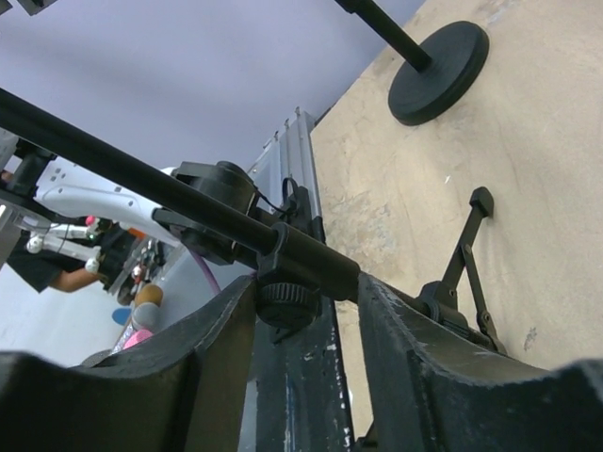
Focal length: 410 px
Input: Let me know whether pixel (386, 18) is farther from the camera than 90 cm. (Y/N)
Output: N
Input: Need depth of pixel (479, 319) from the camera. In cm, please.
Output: 23.0 cm
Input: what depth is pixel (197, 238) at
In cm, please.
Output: 37.3 cm
